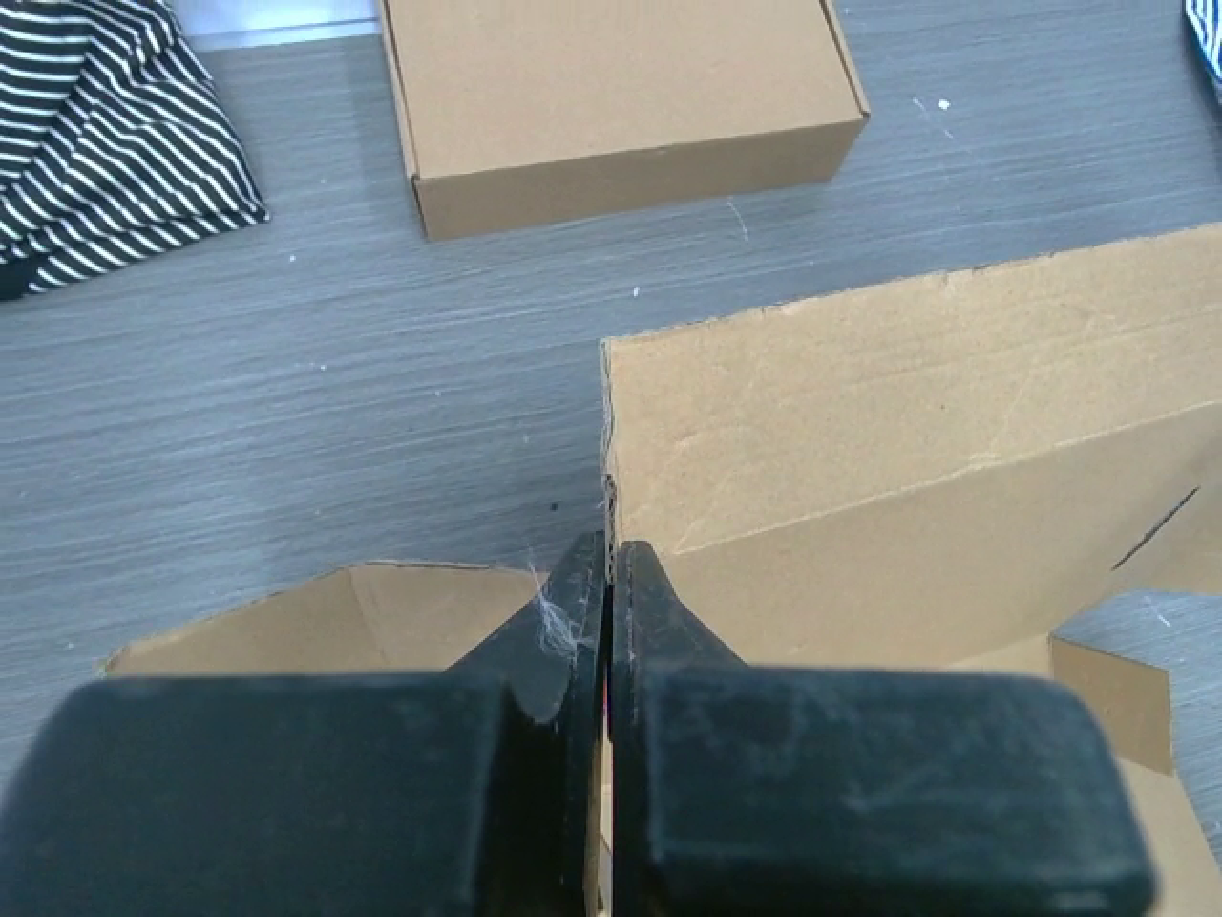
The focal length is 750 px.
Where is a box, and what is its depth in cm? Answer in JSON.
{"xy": [548, 109], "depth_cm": 40.5}
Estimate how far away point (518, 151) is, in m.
0.40
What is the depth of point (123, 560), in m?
0.38
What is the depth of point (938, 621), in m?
0.31
